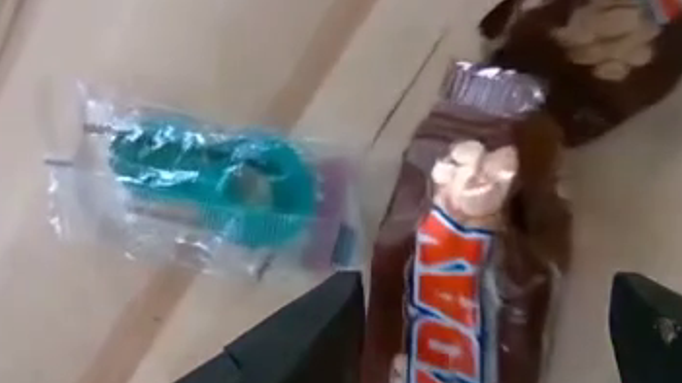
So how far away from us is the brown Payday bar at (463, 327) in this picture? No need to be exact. 10 cm
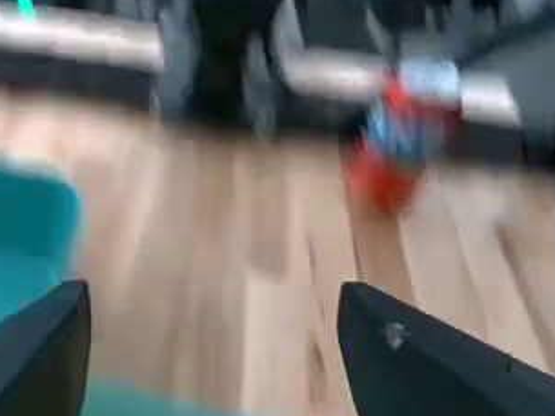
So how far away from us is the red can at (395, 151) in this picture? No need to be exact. 51 cm
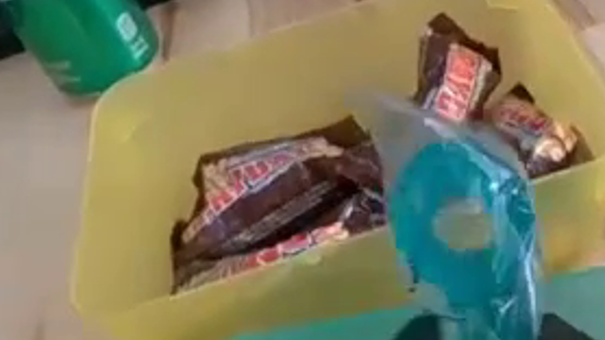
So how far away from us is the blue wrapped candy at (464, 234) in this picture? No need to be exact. 10 cm
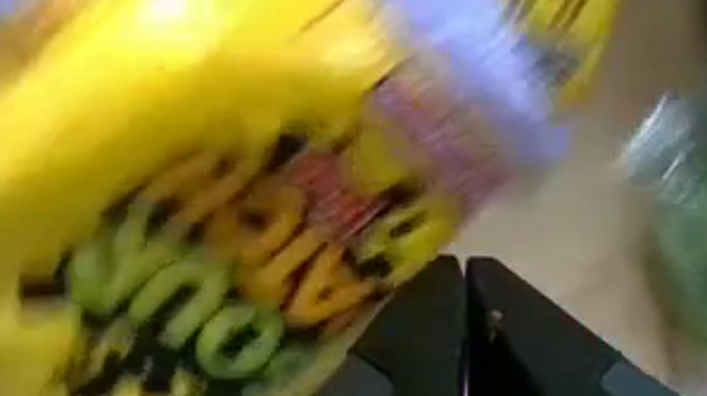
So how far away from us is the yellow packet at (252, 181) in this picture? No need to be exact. 9 cm
